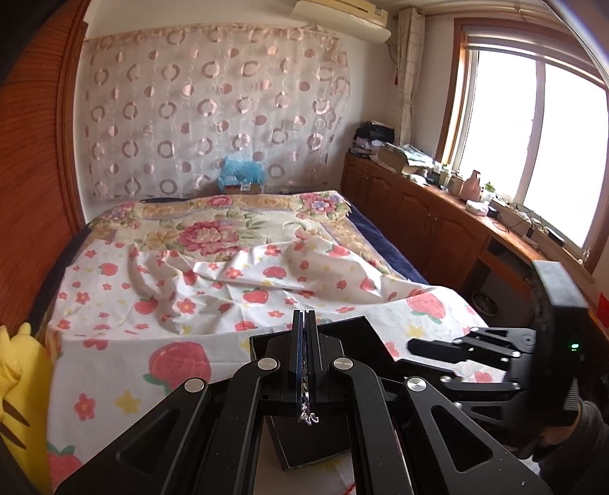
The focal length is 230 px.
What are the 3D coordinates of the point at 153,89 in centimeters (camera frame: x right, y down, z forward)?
(-113.4, -127.2, 113.1)

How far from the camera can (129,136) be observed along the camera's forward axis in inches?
49.63

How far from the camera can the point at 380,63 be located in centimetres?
157.0

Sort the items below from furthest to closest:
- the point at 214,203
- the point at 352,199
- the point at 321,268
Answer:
the point at 352,199
the point at 214,203
the point at 321,268

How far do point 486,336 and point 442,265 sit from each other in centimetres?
132.7

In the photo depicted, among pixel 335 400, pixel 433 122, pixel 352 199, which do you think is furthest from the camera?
pixel 352 199

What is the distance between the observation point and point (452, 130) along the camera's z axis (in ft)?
4.650

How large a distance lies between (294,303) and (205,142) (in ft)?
5.179

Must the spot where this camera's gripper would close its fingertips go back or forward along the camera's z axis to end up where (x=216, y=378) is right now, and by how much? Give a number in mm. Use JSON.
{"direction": "forward", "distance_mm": 86}

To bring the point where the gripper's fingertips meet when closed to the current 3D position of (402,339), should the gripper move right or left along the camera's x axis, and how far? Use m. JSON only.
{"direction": "right", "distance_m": 0.138}

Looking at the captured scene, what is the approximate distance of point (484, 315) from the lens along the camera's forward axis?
3.697ft

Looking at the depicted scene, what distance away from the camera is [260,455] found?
15.7 centimetres

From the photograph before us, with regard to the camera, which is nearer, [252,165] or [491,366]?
[491,366]

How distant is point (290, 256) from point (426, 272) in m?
1.025

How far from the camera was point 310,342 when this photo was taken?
0.098 m

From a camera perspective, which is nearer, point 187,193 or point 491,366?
point 491,366

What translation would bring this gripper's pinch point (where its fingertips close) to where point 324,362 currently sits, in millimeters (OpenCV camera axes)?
(8, 5, -46)

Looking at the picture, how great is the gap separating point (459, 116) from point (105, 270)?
2.437 m

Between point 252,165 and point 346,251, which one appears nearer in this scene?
point 346,251

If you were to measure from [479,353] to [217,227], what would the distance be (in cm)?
105.4

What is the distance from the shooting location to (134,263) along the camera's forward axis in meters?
0.684

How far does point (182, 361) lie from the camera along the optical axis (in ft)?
0.730

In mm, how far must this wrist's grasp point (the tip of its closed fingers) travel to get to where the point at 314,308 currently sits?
545

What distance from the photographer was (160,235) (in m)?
0.891

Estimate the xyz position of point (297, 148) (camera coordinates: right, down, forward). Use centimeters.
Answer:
(-5.8, -95.6, 186.8)

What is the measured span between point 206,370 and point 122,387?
10.9cm

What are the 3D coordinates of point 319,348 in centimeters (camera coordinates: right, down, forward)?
(0.6, 3.7, 9.1)
